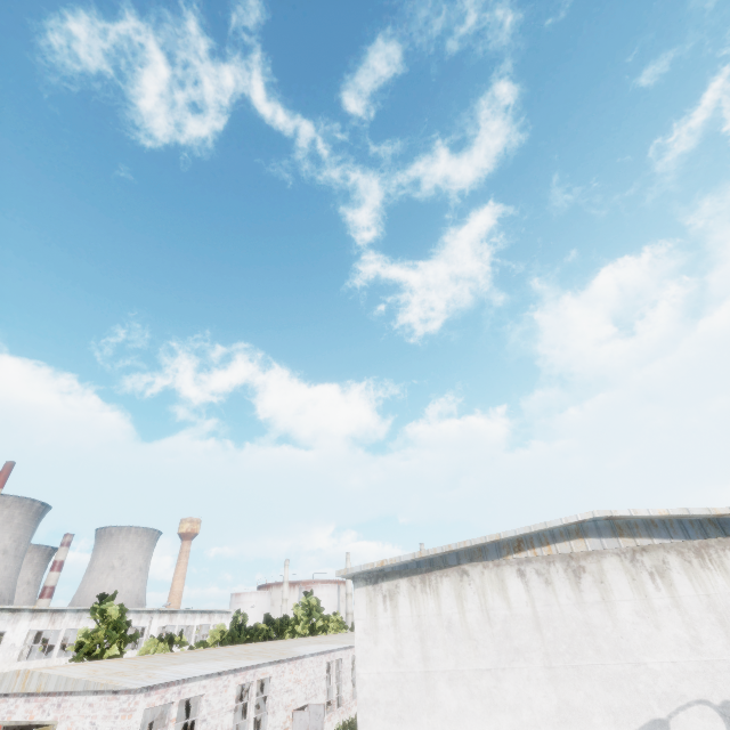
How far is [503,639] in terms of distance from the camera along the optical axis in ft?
35.3

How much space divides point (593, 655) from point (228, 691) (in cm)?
1831

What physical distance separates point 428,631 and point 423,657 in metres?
0.68

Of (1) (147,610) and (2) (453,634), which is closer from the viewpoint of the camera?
(2) (453,634)

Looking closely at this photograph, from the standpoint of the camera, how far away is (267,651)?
26047mm

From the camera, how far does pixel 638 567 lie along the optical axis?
421 inches

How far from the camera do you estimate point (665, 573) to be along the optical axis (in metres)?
10.4

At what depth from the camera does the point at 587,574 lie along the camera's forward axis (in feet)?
36.0

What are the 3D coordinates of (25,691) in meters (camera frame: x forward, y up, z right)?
(15.47, -13.85, -14.38)

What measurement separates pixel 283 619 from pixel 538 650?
53485 millimetres

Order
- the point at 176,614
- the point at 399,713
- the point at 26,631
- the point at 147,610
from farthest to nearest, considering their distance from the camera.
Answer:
the point at 176,614 > the point at 147,610 > the point at 26,631 > the point at 399,713

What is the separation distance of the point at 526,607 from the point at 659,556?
4144 mm

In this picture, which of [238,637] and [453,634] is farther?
[238,637]

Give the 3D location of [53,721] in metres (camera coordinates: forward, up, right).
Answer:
(14.70, -14.35, -12.56)

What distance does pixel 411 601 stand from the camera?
12016mm

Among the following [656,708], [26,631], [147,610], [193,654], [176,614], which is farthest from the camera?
[176,614]

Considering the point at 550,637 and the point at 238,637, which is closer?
the point at 550,637

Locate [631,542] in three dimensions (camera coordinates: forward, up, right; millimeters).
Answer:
(11047, -5368, 8061)

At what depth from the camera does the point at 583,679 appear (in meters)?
9.82

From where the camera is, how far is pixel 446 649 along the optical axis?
1106cm

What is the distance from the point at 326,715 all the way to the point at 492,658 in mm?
25363

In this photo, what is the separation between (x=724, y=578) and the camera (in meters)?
9.99

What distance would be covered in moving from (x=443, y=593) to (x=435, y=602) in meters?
0.38
